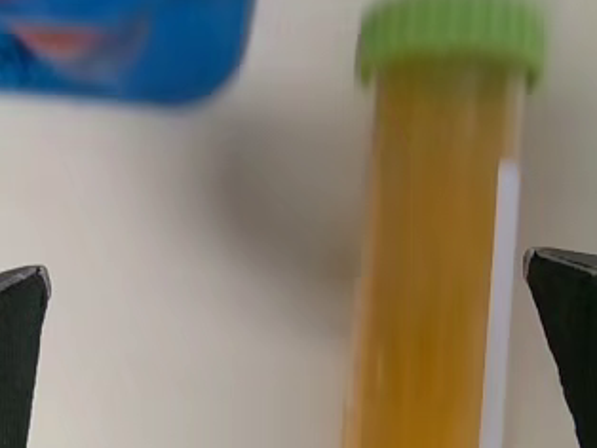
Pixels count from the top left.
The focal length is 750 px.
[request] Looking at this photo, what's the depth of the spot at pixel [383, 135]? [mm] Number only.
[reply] 140
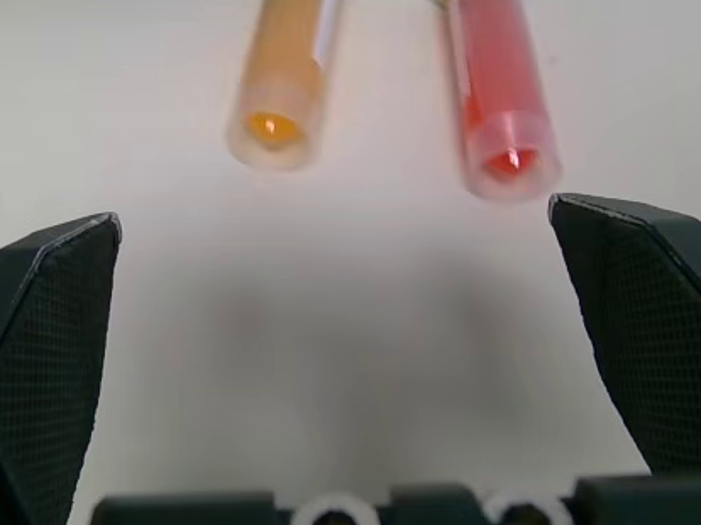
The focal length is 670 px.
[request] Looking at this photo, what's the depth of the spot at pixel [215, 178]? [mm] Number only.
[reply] 203
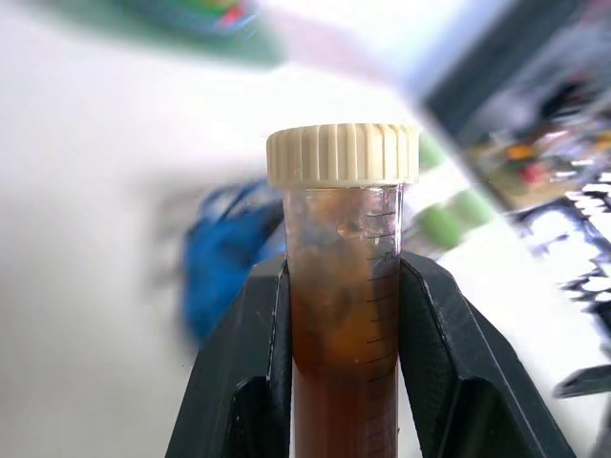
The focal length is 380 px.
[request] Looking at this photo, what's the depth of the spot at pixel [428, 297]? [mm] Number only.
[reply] 72
